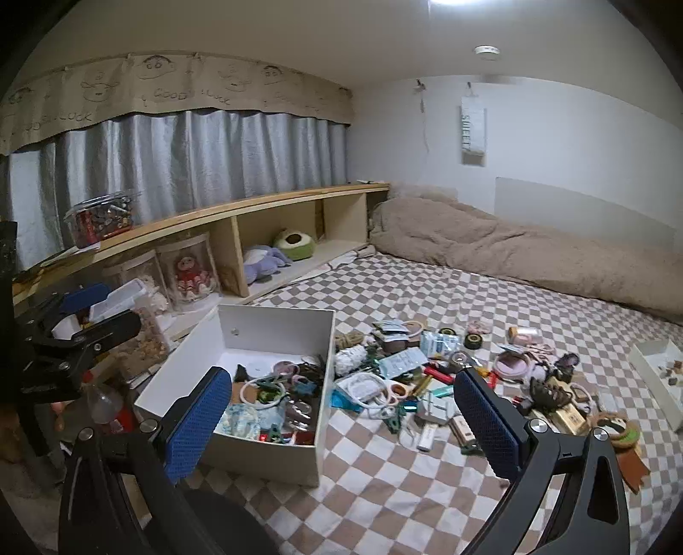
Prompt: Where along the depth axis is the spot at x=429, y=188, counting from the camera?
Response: 121 cm

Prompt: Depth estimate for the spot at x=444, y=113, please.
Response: 106 cm

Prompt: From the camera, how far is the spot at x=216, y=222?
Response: 69 cm

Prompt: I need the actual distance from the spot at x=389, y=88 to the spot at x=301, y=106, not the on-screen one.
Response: 54 cm

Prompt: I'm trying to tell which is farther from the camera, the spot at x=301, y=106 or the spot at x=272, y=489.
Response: The spot at x=301, y=106

